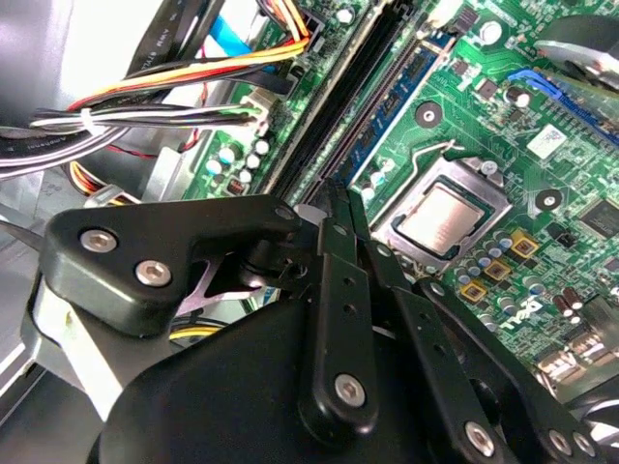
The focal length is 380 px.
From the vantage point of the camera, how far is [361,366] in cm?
7.2

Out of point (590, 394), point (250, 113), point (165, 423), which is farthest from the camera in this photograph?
point (590, 394)

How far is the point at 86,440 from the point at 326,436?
0.214m

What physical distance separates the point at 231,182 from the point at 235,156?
1.5 centimetres

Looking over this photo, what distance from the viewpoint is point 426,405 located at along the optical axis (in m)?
0.075

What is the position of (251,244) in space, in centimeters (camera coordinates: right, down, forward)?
(-1.7, 0.5, 11.4)

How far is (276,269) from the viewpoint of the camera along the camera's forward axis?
4.65 inches

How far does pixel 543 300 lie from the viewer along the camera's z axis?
217 millimetres

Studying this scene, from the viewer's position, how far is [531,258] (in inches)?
8.03

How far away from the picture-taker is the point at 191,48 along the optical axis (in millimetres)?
127

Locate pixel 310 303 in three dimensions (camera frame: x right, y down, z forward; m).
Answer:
(0.001, 0.018, 0.091)

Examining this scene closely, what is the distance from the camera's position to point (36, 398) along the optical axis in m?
0.207

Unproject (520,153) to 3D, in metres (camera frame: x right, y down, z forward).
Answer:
(0.098, -0.035, 0.176)

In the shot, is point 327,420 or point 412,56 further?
point 412,56

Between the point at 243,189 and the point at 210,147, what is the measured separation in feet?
0.088

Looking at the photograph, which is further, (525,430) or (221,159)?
(221,159)

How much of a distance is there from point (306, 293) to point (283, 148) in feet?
0.322

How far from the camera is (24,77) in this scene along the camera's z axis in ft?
0.660

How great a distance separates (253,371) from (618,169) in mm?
193

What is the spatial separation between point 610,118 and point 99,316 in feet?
0.534

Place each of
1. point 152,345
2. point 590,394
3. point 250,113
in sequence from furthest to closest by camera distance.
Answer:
point 590,394 > point 250,113 > point 152,345

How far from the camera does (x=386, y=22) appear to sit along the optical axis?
0.149 metres

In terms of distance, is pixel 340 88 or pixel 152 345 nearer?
pixel 152 345
